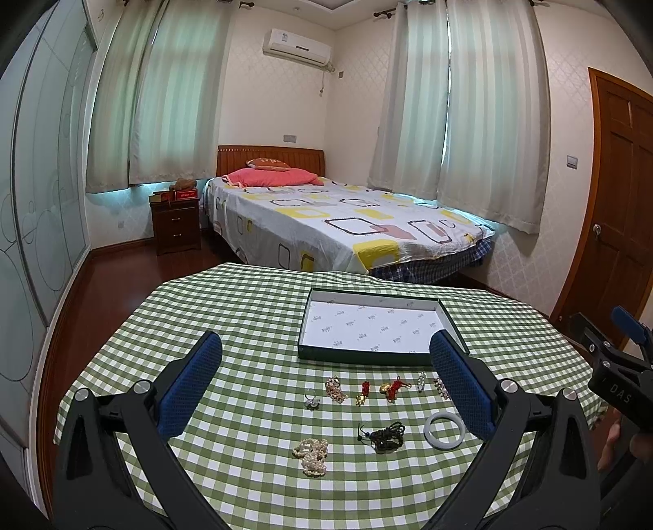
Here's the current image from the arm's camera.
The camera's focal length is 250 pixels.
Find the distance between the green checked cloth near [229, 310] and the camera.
Its depth is about 54.3 cm.
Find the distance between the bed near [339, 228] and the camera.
Its depth is about 99.1 cm.
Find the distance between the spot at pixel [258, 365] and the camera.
Its depth is about 40.6 cm.
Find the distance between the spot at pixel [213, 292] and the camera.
Its depth is about 60.5 cm.
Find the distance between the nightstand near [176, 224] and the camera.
Its depth is about 192.7 cm.
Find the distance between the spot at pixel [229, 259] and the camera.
Its depth is about 199.6 cm.
